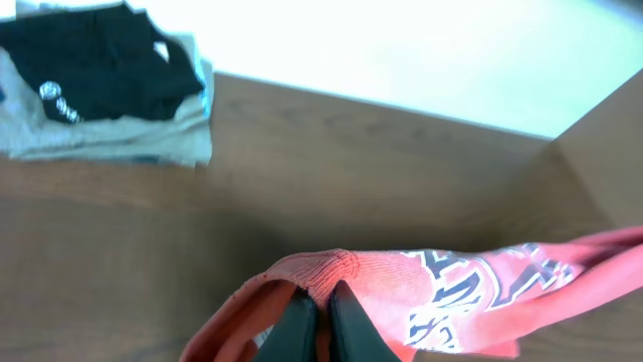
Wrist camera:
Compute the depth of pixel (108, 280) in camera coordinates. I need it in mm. 409mm
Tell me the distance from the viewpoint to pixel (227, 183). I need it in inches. 21.7in
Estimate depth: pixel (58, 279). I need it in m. 0.393m
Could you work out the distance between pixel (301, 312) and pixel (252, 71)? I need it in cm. 71.8cm
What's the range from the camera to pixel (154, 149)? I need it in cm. 49.8cm
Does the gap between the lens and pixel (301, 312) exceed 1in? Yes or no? Yes
